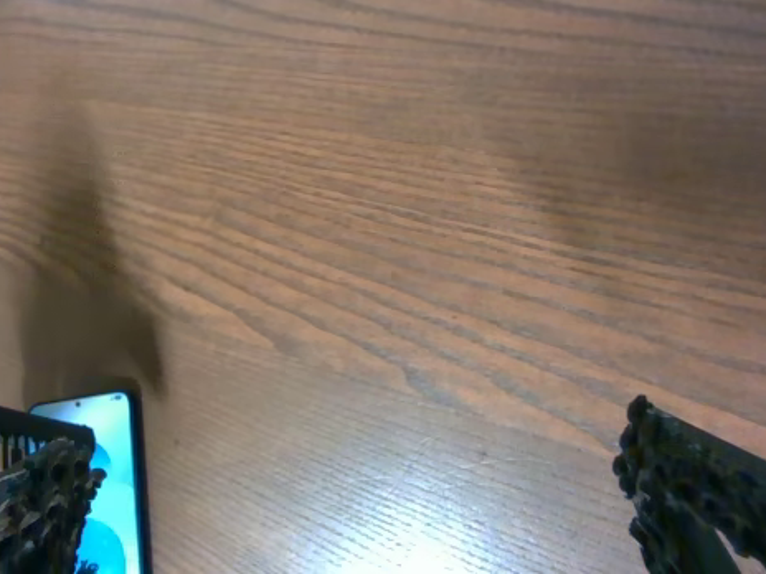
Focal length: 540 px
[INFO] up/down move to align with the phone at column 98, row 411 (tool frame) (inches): 6.1 down
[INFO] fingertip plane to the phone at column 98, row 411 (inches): 8.2
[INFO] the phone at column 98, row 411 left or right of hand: left
